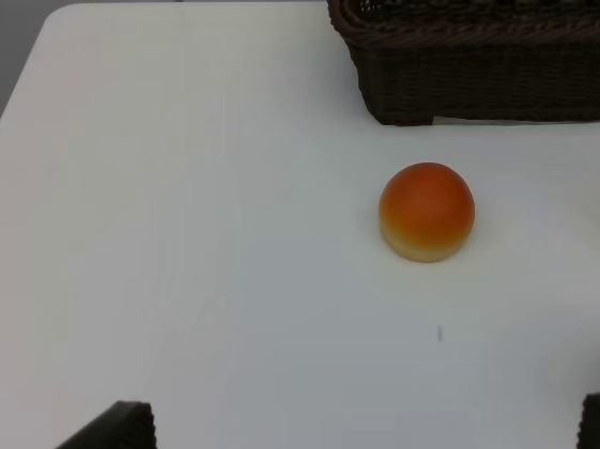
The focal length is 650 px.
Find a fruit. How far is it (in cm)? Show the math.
Pixel: (427, 212)
Endpoints: (426, 163), (426, 262)
Size in pixels = 262 − 163 = 99 px
True size ≈ 6.8 cm
Depth = focal length × true size / size in pixels = 650 × 6.8 / 99 = 44.6 cm
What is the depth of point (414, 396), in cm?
39.7
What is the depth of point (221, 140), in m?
0.519
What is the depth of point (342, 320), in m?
0.426
